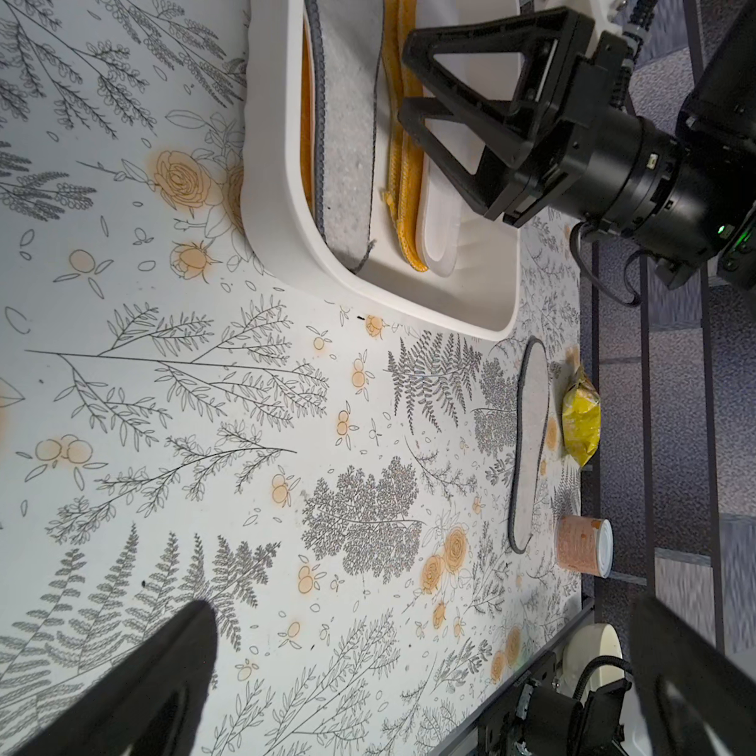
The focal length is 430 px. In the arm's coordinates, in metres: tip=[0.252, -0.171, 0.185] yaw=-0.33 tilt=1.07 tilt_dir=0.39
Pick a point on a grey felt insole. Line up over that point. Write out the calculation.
Grey felt insole: pixel (345, 150)
Spot straight below the gripper: (119, 529)
Offset right in the picture ≈ 0.117 m
Offset up in the picture ≈ 0.233 m
Picture right, in the arm's axes = (cos(yaw), sin(yaw)) = (cos(-0.33), sin(-0.33)) = (0.946, -0.324)
Picture up, in the arm's axes = (-sin(yaw), cos(yaw)) = (0.324, 0.946)
Move = offset right * picture right + offset up * picture up = 0.117 * (0.946, -0.324) + 0.233 * (0.324, 0.946) = (0.186, 0.183) m
New position = tip + move = (0.252, -0.171) + (0.186, 0.183) = (0.438, 0.012) m
Length of the move = sqrt(0.186^2 + 0.183^2) = 0.261 m
Already lined up (within 0.02 m)? 0.261 >= 0.02, so no
